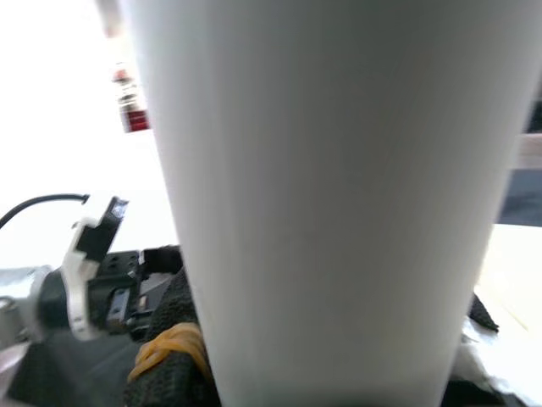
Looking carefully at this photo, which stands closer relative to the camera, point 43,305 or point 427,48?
point 427,48

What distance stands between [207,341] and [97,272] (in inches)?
8.08

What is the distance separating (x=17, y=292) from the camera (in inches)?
9.69

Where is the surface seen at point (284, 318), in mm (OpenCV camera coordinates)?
(2, 20, 56)

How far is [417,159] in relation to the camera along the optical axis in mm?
44

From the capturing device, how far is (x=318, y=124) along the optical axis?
4.3cm

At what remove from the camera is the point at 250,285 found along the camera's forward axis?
56 mm

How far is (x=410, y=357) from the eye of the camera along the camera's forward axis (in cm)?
6.0

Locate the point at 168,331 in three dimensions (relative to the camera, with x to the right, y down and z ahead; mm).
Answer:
(-21, 27, 70)

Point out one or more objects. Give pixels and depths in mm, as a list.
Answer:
- leg (322,195): 46 mm

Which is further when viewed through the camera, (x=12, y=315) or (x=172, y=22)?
(x=12, y=315)

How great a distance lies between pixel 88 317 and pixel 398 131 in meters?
0.251

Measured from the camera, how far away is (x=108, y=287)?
9.27 inches

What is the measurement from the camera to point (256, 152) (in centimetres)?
4.6

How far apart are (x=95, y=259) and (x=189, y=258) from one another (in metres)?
0.211

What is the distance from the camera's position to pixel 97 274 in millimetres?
240

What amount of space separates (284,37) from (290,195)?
0.020 metres

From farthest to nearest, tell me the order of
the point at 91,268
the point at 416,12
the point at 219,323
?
the point at 91,268
the point at 219,323
the point at 416,12
